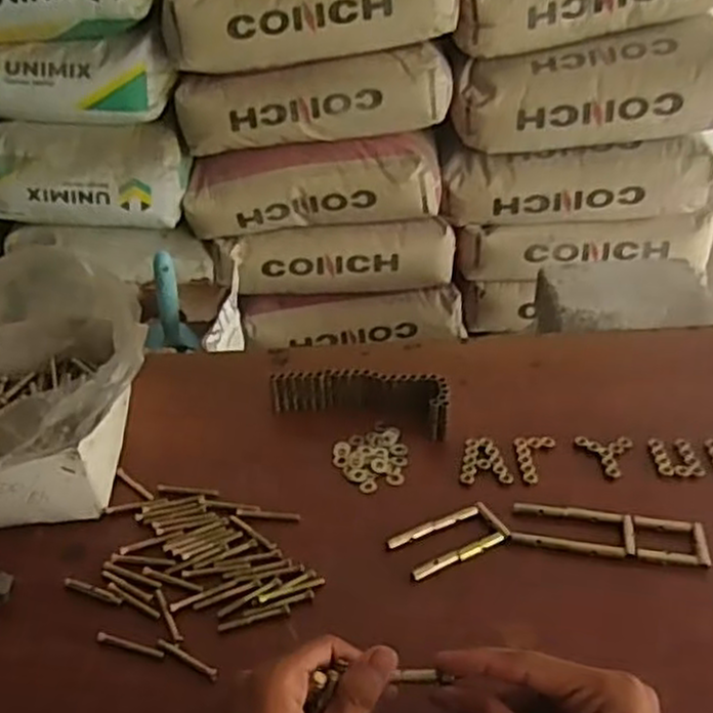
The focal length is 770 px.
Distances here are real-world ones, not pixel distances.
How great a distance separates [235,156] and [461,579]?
0.89 m

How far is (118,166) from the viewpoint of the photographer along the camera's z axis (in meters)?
1.20

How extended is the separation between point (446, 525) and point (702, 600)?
0.17 m

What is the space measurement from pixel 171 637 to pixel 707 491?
1.302 feet

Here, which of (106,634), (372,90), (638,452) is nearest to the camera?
(106,634)

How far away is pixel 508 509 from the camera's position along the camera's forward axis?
1.849ft

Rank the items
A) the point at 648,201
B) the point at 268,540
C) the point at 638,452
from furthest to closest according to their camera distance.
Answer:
the point at 648,201
the point at 638,452
the point at 268,540

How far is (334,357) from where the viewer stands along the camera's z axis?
2.421ft

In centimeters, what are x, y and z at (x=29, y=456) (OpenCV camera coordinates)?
(-23.6, 7.3, 52.1)

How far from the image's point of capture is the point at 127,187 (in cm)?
119.7

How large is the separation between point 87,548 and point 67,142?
835 mm

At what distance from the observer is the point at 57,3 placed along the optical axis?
1.09 meters

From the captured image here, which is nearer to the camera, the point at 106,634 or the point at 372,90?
the point at 106,634

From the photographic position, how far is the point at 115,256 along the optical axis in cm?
127.4

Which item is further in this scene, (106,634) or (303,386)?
(303,386)

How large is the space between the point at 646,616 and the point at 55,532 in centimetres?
41.6

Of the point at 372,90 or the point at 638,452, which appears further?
the point at 372,90

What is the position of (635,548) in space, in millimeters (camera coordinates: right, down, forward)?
(185, 134, 532)

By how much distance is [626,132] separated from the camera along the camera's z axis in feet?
4.00

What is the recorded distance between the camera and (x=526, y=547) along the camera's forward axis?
534 millimetres

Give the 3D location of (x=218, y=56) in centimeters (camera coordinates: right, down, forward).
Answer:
(-20.6, -41.9, 113.9)

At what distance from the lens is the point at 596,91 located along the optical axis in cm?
119.6

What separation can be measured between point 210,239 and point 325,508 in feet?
2.63
